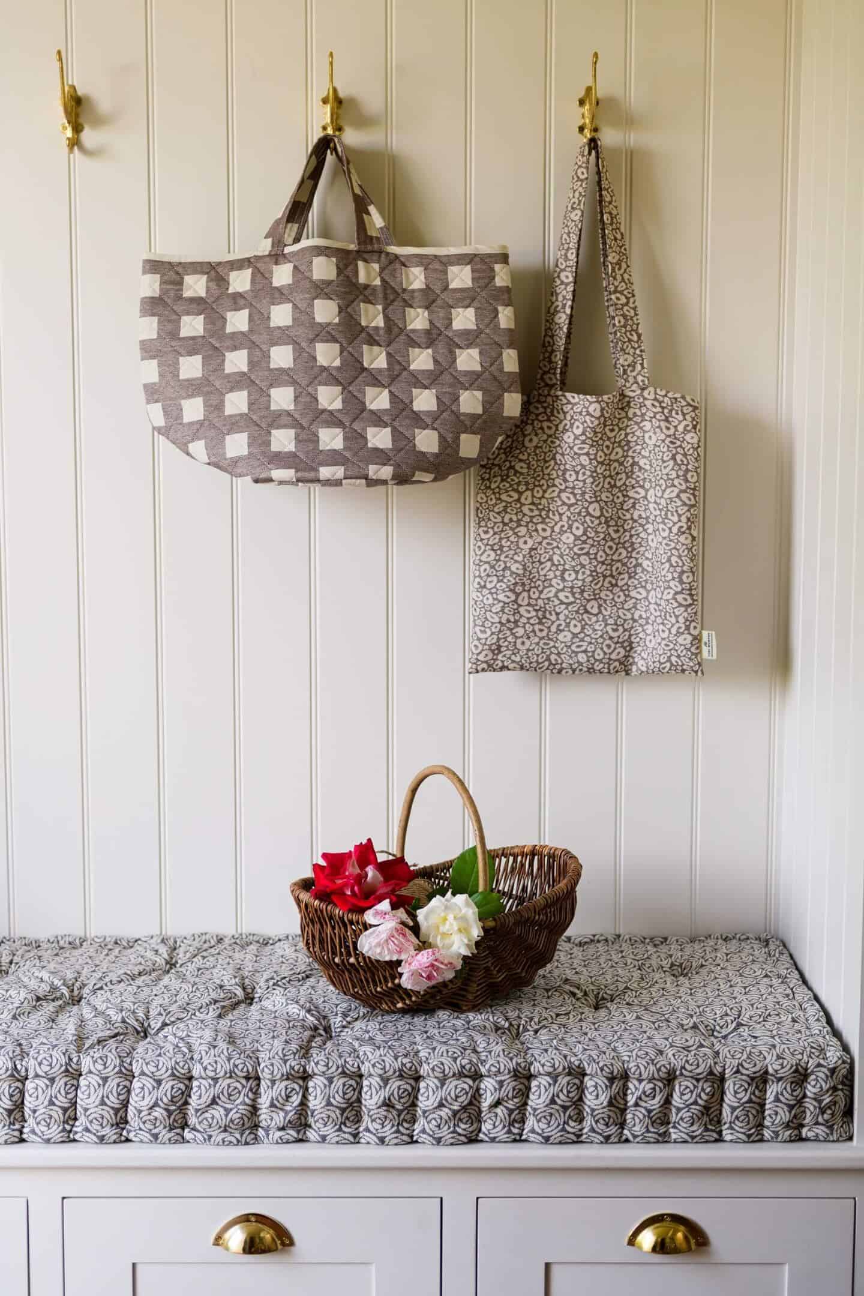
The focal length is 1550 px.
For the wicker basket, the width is 0.39 meters.
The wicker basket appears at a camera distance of 2.24 meters.
